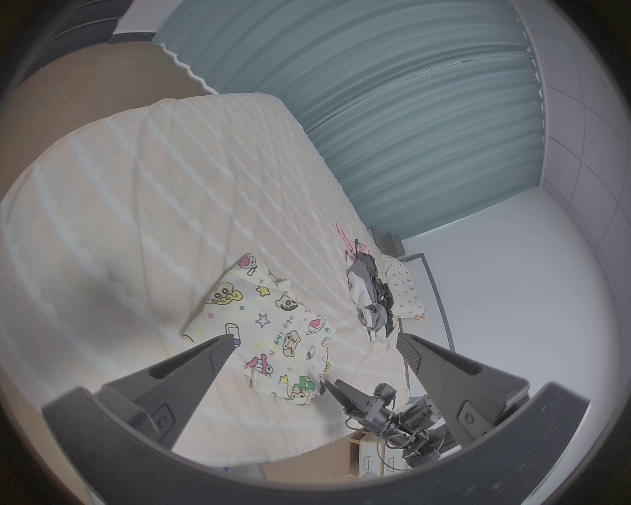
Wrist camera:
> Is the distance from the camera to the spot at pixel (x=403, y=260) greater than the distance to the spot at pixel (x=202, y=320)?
Yes.
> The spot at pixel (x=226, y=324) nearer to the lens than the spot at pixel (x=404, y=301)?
Yes.
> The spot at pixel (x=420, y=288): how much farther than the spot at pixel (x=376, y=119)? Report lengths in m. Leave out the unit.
0.49
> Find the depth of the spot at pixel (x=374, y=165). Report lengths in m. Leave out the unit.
1.40
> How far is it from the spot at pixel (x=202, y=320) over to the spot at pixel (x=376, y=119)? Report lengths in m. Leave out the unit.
1.58
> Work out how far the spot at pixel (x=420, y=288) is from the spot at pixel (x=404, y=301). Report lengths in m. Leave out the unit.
0.36
